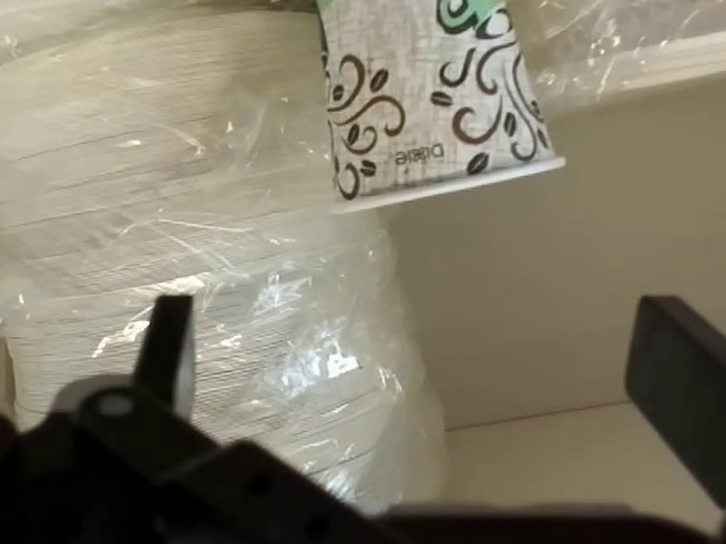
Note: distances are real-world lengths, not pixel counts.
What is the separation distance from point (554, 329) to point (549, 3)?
31.2 cm

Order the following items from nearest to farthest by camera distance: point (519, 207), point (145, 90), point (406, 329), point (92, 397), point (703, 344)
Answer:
point (92, 397) → point (703, 344) → point (145, 90) → point (406, 329) → point (519, 207)

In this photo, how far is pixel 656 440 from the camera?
54.7cm

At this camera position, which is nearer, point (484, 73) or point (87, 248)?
point (484, 73)

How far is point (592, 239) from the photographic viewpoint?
1.912 ft

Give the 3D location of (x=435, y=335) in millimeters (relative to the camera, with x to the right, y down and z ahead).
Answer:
(50, 45, 598)

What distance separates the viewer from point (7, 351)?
417 mm

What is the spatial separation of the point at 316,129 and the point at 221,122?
0.05m

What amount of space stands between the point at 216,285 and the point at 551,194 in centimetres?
29.4

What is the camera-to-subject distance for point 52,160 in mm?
368

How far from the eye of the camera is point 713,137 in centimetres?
57.2

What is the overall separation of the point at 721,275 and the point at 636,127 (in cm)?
11.4

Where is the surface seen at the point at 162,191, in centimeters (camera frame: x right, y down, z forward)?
(-9.3, -3.7, 36.6)

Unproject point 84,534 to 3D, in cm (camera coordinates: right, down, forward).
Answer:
(-4.0, 3.7, 11.4)

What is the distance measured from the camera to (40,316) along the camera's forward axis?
0.37 metres

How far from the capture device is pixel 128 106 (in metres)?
0.36

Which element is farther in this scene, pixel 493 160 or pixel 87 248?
pixel 87 248

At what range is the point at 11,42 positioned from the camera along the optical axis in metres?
0.35

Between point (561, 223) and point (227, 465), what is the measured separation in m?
0.52

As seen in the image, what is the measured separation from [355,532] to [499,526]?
2.1 cm

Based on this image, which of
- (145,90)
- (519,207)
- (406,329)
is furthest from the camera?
(519,207)

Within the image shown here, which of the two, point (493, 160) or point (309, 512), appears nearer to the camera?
point (309, 512)

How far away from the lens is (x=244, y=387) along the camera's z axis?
37.0 cm
